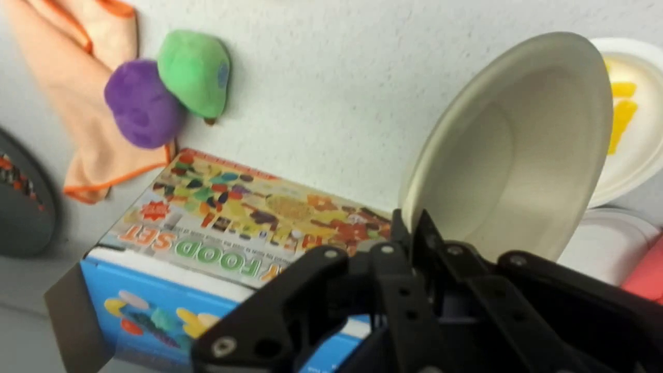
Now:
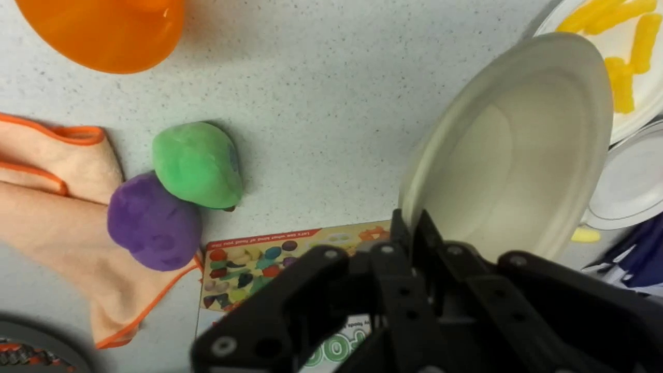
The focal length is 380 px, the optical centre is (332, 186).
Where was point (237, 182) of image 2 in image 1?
[218, 98]
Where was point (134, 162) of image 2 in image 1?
[150, 49]
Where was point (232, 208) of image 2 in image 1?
[211, 122]
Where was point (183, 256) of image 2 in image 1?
[152, 139]
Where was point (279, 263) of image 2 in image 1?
[230, 186]
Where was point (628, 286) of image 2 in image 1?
hidden
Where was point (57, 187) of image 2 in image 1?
[84, 43]
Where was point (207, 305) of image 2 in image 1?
[154, 188]
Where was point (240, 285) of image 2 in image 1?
[189, 186]
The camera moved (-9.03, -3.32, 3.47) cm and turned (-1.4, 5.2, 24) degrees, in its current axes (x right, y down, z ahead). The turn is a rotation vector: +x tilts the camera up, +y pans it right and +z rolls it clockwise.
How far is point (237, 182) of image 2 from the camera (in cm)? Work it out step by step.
In image 1: (218, 98)
Lens distortion: small
Without the rotation = (218, 98) rotated by (1.4, -5.2, -24) degrees = (150, 149)
Parallax in x = 150 - 237 = -87 px
Pixels from centre = 150 - 332 = -182 px
Depth = (focal length · move right - pixels from centre · move ahead) / parallax = (380 · (-9.03) - (-182) · 3.47) / (-87) = (-3431.4 - (-631.54)) / (-87) = -2799.86 / (-87) = 32.2 cm
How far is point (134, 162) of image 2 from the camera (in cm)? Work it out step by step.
In image 1: (150, 49)
Lens distortion: small
Without the rotation = (150, 49) rotated by (1.4, -5.2, -24) degrees = (59, 130)
Parallax in x = 59 - 134 = -75 px
Pixels from centre = 59 - 332 = -273 px
Depth = (focal length · move right - pixels from centre · move ahead) / parallax = (380 · (-9.03) - (-273) · 3.47) / (-75) = (-3431.4 - (-947.31)) / (-75) = -2484.09 / (-75) = 33.1 cm
